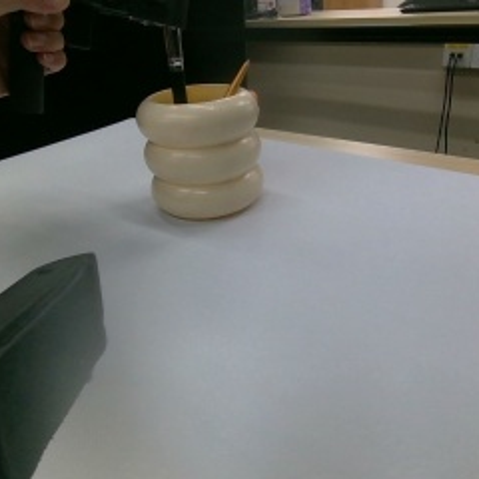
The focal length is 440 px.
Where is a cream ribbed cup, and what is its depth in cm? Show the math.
Pixel: (204, 144)
Opposite edges: (146, 162), (260, 141)
Size in the image = √((260 - 146)² + (162 - 141)²) = 116 px
Physical size ≈ 9.7 cm
Depth = focal length · physical size / size in the image = 440 · 9.7 / 116 = 36.8 cm
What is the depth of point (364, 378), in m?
0.22
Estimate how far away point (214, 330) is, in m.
0.25
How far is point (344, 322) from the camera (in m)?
0.25
